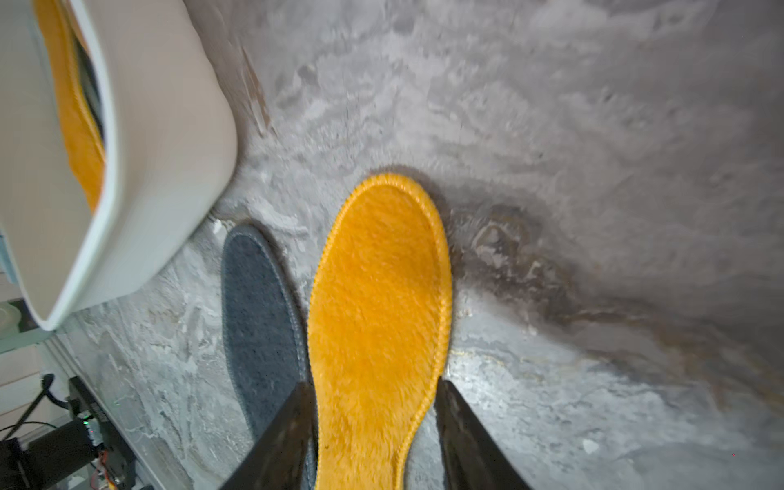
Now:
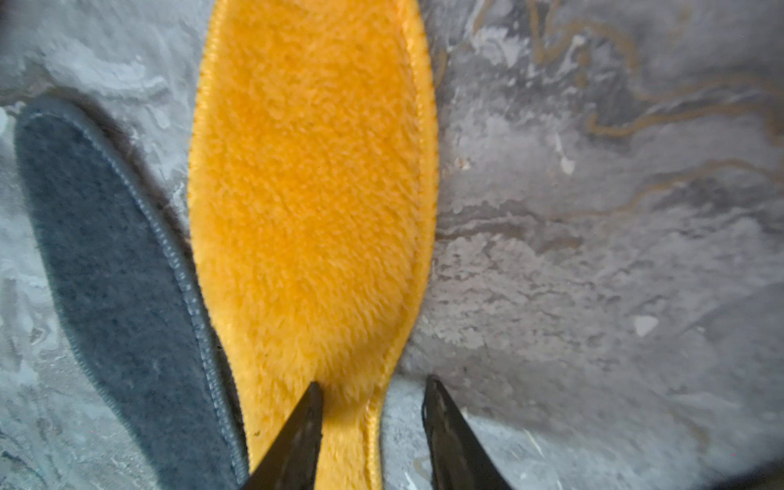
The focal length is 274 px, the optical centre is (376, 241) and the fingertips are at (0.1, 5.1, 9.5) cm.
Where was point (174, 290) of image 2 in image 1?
[292, 343]
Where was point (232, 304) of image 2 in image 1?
[325, 362]
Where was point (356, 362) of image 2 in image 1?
[393, 419]
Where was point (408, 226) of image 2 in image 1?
[430, 347]
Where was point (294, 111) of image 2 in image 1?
[374, 270]
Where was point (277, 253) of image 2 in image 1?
[354, 340]
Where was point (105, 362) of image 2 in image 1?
[243, 374]
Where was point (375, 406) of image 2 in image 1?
[403, 450]
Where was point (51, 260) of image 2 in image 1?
[227, 307]
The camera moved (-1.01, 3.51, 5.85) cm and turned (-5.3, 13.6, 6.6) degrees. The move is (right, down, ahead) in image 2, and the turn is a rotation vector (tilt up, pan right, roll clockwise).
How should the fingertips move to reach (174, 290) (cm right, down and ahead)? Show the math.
Match in image 1: (292, 343)
Lens distortion: small
With the camera's turn undone = (292, 343) rotated by (5.3, -13.6, -6.6) degrees = (231, 337)
Disparity in x = 231 - 174 = 57 px
Pixels from centre = 231 - 376 = -145 px
Depth = (focal length · move right - pixels from centre · move ahead) / disparity = (274 · (-1.01) - (-145) · 5.85) / 57 = (-276.74 - (-848.25)) / 57 = 571.51 / 57 = 10.0 cm
Right of the camera = (x - centre x) · depth / focal length = (174 - 376) · 10.0 / 274 = -7.4 cm
Down from the camera = (y - centre y) · depth / focal length = (290 - 241) · 10.0 / 274 = 1.8 cm
From the fingertips = (right, down, depth) - fingertips = (-7.4, 1.8, 10.0) - (0.1, 5.1, 9.5) = (-7.5, -3.3, 0.5) cm
Between the fingers? no
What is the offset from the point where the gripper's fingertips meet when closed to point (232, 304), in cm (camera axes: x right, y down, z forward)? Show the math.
Match in image 1: (325, 362)
Lens distortion: small, but non-square pixels can throw off triangulation
Depth by eye ≈ 9.5 cm
Right of the camera ≈ -5.0 cm
Down from the camera ≈ 2.0 cm
From the fingertips = (right, down, depth) - fingertips = (-5.0, 2.0, 9.5) - (0.1, 5.1, 9.5) = (-5.1, -3.1, 0.0) cm
Between the fingers? no
